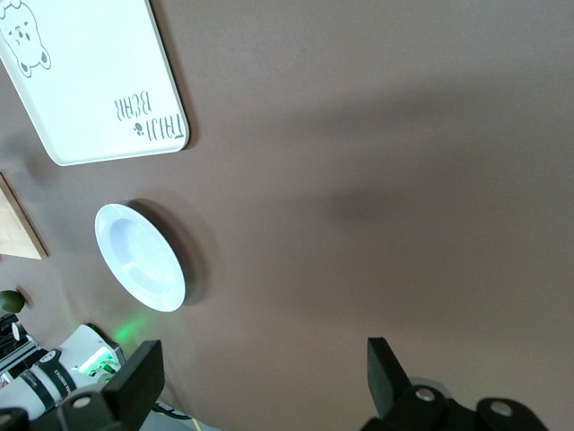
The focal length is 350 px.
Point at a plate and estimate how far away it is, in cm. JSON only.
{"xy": [138, 255], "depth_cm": 65.5}
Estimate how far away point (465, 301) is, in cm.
36.8
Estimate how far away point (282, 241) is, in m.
0.47
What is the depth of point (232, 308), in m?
0.59
